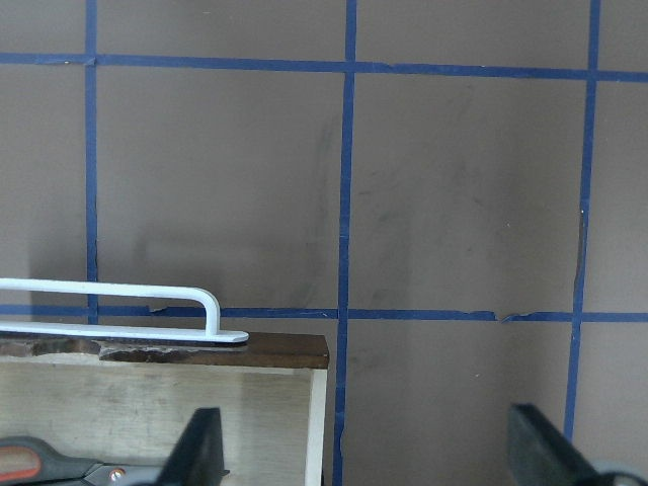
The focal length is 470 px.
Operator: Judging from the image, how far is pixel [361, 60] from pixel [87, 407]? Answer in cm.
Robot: Approximately 37.8 centimeters.
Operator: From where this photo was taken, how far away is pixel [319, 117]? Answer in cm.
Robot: About 45.0 centimeters.
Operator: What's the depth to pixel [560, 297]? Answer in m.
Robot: Roughly 0.475 meters.
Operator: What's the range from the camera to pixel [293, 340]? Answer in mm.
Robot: Depth: 338 millimeters.
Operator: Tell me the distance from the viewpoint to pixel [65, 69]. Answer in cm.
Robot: It's about 43.7 centimeters away.
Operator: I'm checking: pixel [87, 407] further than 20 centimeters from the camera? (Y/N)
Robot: Y
